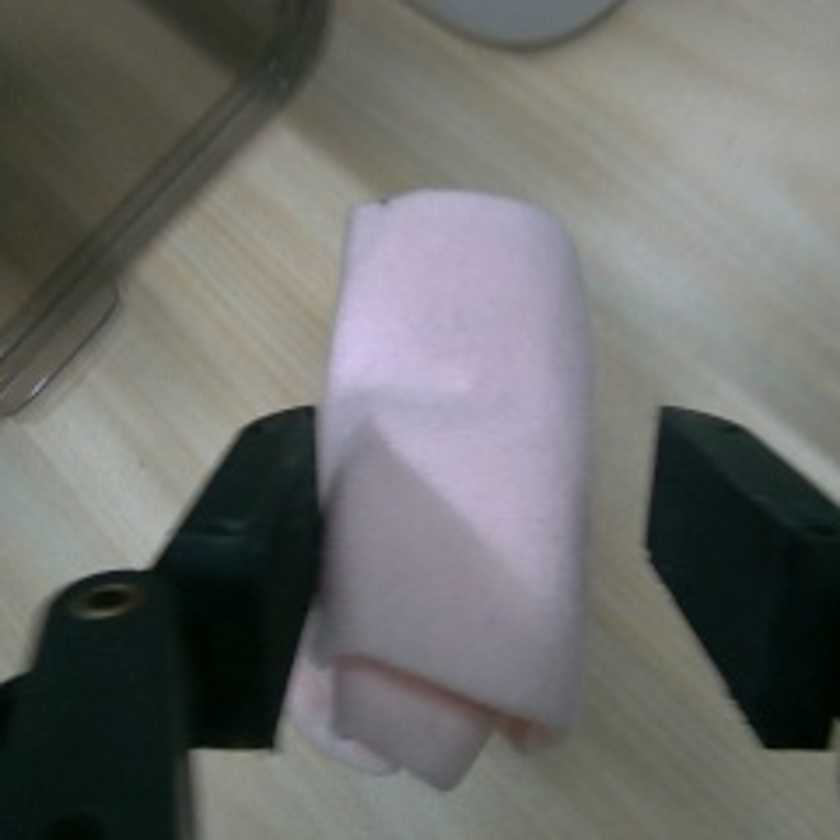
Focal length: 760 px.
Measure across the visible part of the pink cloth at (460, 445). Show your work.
Actual size ≈ 8.8 cm
Endpoints: (426, 777), (486, 196)
Size in pixels = √((486 - 426)² + (777 - 196)²) = 584 px
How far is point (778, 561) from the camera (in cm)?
7.2
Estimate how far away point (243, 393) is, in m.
0.176
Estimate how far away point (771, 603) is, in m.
0.073
